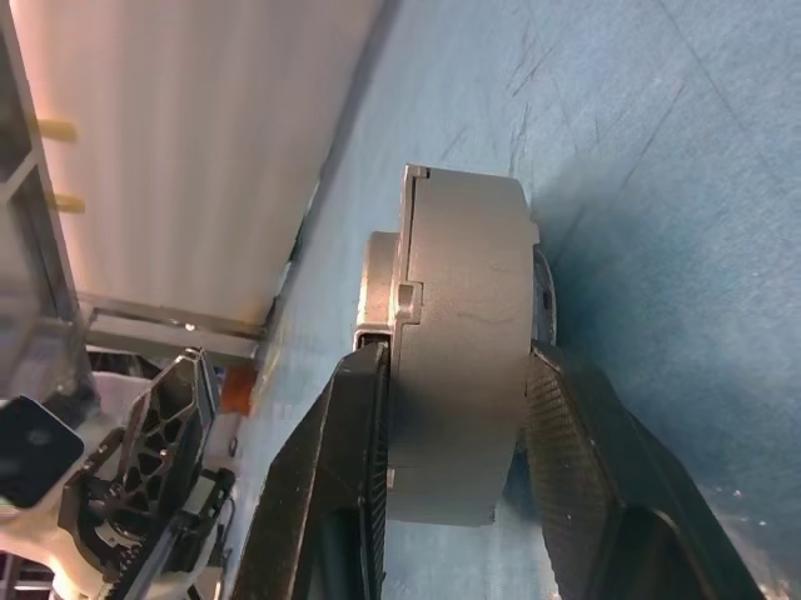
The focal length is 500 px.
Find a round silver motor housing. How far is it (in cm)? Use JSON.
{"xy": [446, 294], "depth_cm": 9.4}
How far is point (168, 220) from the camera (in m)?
0.850
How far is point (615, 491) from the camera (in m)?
0.062
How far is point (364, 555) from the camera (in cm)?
6.4
